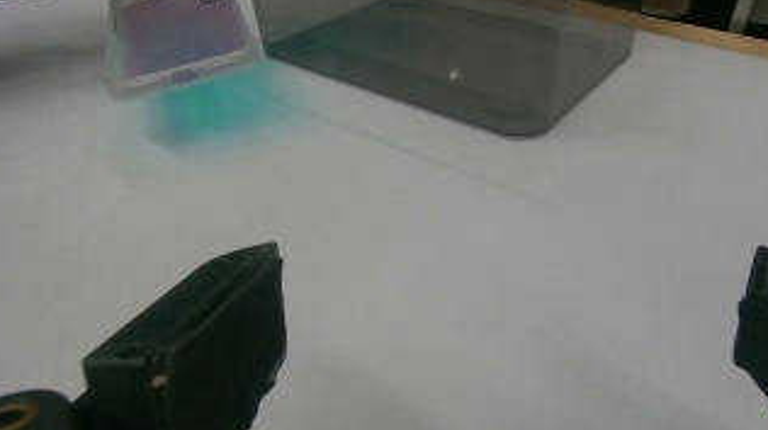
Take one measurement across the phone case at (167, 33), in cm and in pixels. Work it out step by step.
Physical span: about 7.2 cm
Opposite edges: (108, 51), (239, 12)
Span in the image = sqrt((239 - 108)^2 + (51 - 12)^2) = 137 px
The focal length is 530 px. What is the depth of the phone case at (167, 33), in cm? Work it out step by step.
Depth = focal length * physical span / span in the image = 530 * 7.2 / 137 = 27.9 cm
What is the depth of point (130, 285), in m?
0.210
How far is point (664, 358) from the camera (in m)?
0.183
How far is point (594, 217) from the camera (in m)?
0.240
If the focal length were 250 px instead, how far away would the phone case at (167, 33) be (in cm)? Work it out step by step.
Depth = focal length * physical span / span in the image = 250 * 7.2 / 137 = 13.1 cm
